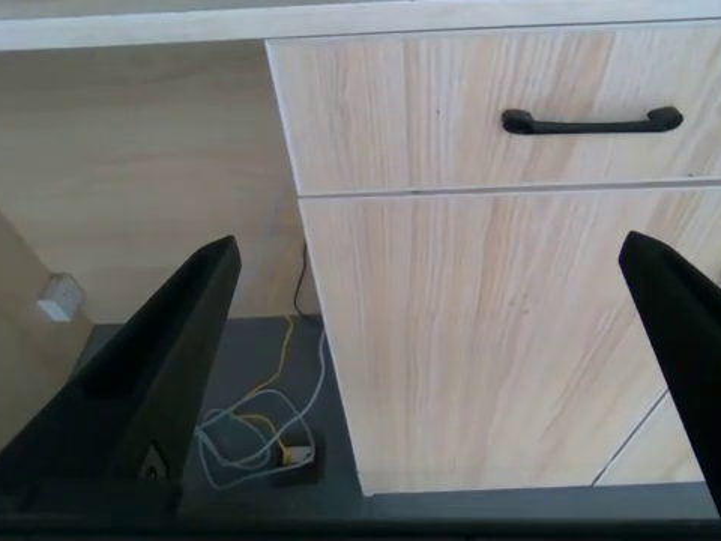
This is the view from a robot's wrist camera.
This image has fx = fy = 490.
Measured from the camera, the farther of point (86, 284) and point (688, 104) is point (86, 284).
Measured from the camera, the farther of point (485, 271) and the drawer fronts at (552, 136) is point (485, 271).
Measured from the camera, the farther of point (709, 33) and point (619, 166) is point (619, 166).
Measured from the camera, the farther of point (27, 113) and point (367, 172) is point (27, 113).
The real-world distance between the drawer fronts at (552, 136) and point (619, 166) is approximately 3 inches.
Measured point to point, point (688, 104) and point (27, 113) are 39 inches apart.
